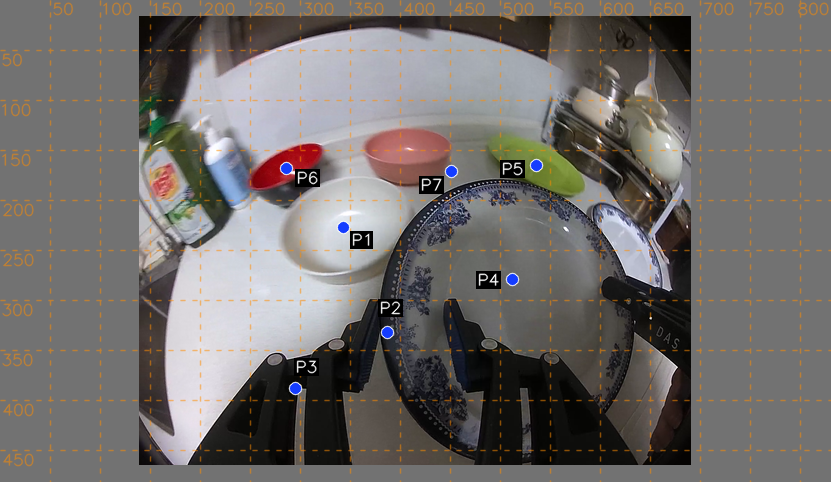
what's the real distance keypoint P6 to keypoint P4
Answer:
13.8 inches
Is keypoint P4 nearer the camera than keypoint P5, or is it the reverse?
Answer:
Keypoint P4
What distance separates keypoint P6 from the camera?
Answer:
11.2 inches
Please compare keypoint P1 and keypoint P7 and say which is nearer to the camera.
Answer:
Keypoint P1
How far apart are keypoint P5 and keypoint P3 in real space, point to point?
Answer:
19.4 inches
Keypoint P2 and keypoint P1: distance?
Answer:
6.6 inches
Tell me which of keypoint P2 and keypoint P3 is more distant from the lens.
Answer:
Keypoint P2
